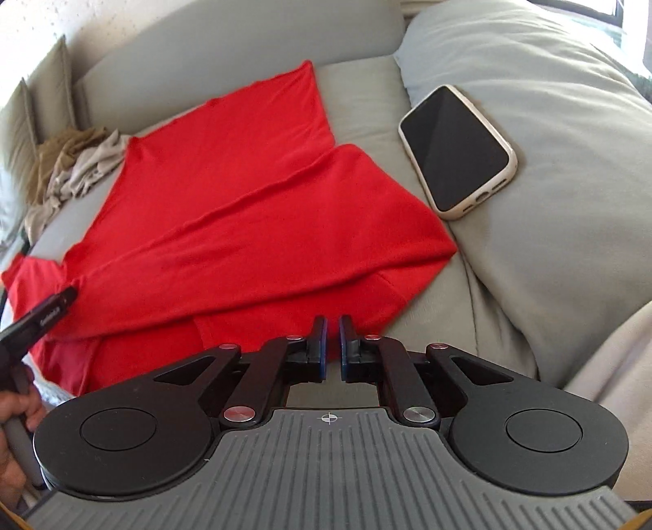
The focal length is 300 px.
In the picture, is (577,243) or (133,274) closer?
(577,243)

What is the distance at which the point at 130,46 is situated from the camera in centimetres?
49.1

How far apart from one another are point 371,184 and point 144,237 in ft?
0.810

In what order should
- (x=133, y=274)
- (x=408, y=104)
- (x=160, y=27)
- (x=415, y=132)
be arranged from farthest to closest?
(x=160, y=27)
(x=408, y=104)
(x=415, y=132)
(x=133, y=274)

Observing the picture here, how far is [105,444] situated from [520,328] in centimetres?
19.2

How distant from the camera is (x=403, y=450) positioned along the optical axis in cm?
4.7

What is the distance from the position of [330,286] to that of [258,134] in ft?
0.897

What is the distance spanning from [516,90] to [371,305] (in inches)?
9.44

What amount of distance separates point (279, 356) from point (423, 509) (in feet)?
0.199

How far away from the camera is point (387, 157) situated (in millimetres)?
286

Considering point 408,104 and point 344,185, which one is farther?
point 408,104

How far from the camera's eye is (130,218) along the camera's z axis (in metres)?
0.330

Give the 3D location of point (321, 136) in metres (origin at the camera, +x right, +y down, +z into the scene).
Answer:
(-0.013, -0.129, 0.305)

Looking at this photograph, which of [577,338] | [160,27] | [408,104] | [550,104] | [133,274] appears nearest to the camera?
[577,338]

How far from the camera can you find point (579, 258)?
0.134 m

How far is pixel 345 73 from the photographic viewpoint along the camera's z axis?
43.4 cm

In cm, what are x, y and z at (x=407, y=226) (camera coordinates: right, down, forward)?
(4.8, -2.1, 19.2)

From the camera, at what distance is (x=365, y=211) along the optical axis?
0.207 m

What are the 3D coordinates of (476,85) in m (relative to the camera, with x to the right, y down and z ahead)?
(0.146, -0.177, 0.251)

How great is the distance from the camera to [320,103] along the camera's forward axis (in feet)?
1.210

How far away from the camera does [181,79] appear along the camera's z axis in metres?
0.536

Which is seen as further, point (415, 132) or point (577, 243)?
point (415, 132)

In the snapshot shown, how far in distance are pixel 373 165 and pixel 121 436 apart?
0.234m
